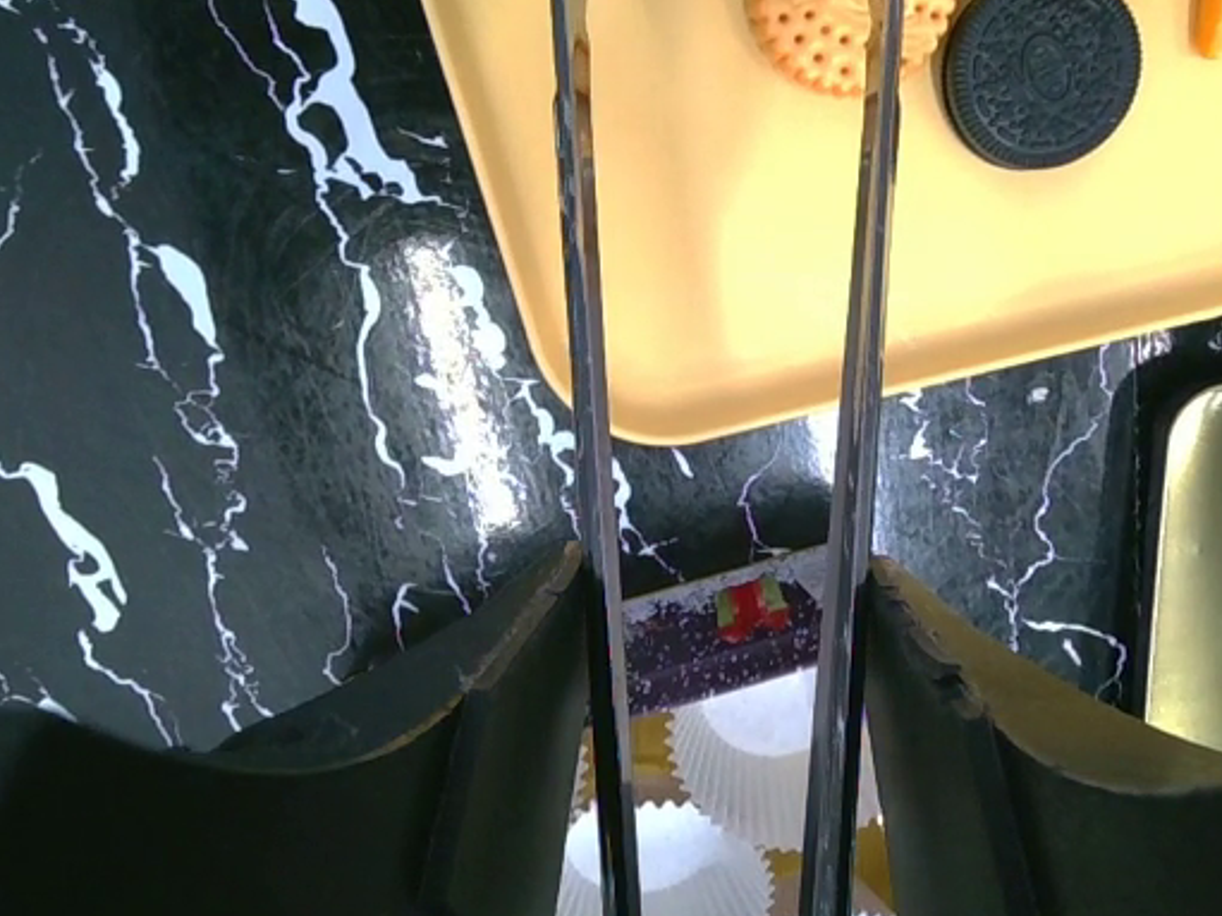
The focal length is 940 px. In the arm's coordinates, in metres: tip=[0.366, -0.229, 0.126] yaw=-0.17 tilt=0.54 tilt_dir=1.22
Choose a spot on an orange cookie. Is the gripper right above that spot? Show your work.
Orange cookie: pixel (809, 3)
Where the gripper would land: (690, 395)
Offset right in the picture ≈ 0.026 m
Offset up in the picture ≈ 0.095 m
Picture right, in the arm's axes = (cos(yaw), sin(yaw)) = (cos(-0.17), sin(-0.17)) = (0.986, -0.169)
Picture up, in the arm's axes = (-sin(yaw), cos(yaw)) = (0.169, 0.986)
Move = offset right × picture right + offset up × picture up = 0.026 × (0.986, -0.169) + 0.095 × (0.169, 0.986) = (0.042, 0.089) m
New position = tip + move = (0.366, -0.229) + (0.042, 0.089) = (0.408, -0.140) m
Length of the move = √(0.042² + 0.089²) = 0.098 m
Lined up (within 0.02 m)? 0.098 ≥ 0.02, so no
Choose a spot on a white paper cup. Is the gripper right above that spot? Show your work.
White paper cup: pixel (740, 742)
Where the gripper would land: (690, 395)
Offset right in the picture ≈ 0.012 m
Offset up in the picture ≈ -0.097 m
Picture right, in the arm's axes = (cos(yaw), sin(yaw)) = (cos(-0.17), sin(-0.17)) = (0.986, -0.169)
Picture up, in the arm's axes = (-sin(yaw), cos(yaw)) = (0.169, 0.986)
Move = offset right × picture right + offset up × picture up = 0.012 × (0.986, -0.169) + (-0.097) × (0.169, 0.986) = (-0.005, -0.098) m
New position = tip + move = (0.366, -0.229) + (-0.005, -0.098) = (0.361, -0.327) m
Length of the move = √((-0.005)² + (-0.098)²) = 0.098 m
Lined up (within 0.02 m)? 0.098 ≥ 0.02, so no
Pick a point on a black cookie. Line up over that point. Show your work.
Black cookie: pixel (1041, 56)
Where the gripper would land: (690, 395)
Offset right in the picture ≈ 0.082 m
Offset up in the picture ≈ 0.085 m
Picture right, in the arm's axes = (cos(yaw), sin(yaw)) = (cos(-0.17), sin(-0.17)) = (0.986, -0.169)
Picture up, in the arm's axes = (-sin(yaw), cos(yaw)) = (0.169, 0.986)
Move = offset right × picture right + offset up × picture up = 0.082 × (0.986, -0.169) + 0.085 × (0.169, 0.986) = (0.095, 0.070) m
New position = tip + move = (0.366, -0.229) + (0.095, 0.070) = (0.461, -0.159) m
Length of the move = √(0.095² + 0.070²) = 0.118 m
Already lined up (within 0.02 m)? 0.118 ≥ 0.02, so no
